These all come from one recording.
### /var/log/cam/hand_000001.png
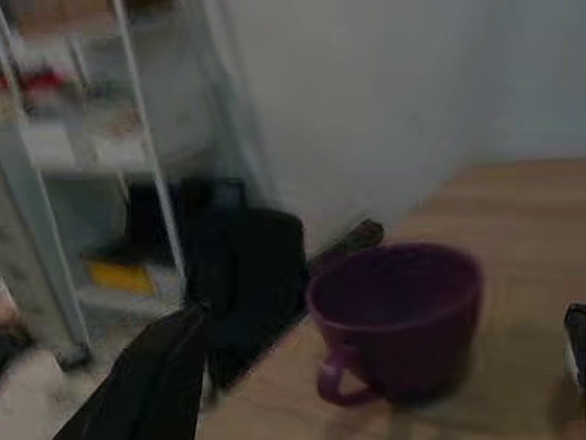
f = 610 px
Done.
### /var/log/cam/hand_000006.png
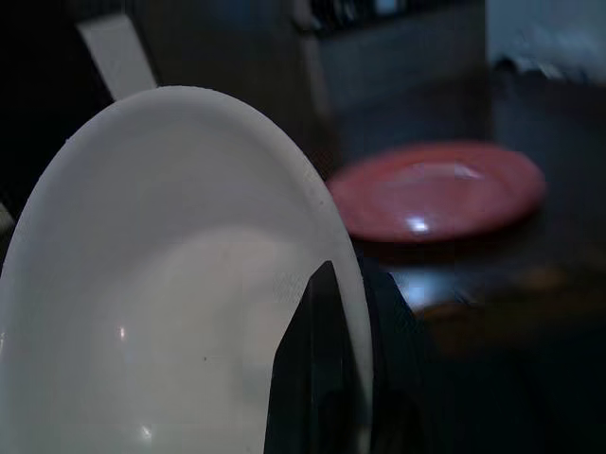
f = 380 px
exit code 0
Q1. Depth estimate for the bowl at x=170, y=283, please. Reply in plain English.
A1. The bowl at x=170, y=283 is at a depth of 13.7 cm.

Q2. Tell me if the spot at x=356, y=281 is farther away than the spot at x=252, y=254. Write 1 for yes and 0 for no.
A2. 0

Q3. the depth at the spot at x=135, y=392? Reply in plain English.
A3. The spot at x=135, y=392 lies at roughly 13.1 cm from the camera.

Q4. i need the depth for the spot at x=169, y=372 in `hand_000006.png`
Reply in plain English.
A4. The z-distance from the camera to the spot at x=169, y=372 in `hand_000006.png` is 13.0 cm.

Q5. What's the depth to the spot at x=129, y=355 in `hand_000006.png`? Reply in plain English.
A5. The distance from the camera to the spot at x=129, y=355 in `hand_000006.png` is 13.3 cm.

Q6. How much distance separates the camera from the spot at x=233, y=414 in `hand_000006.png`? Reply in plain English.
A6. The depth of the spot at x=233, y=414 in `hand_000006.png` is 12.5 cm.

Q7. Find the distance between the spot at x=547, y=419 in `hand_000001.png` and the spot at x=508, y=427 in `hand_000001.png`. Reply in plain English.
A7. The spot at x=547, y=419 in `hand_000001.png` and the spot at x=508, y=427 in `hand_000001.png` are 1.9 cm apart.

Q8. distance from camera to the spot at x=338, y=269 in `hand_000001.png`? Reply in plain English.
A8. The distance from the camera to the spot at x=338, y=269 in `hand_000001.png` comes out to 33.7 cm.

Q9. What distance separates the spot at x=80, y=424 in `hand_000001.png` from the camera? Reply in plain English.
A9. The spot at x=80, y=424 in `hand_000001.png` sits 7.5 cm from the camera.

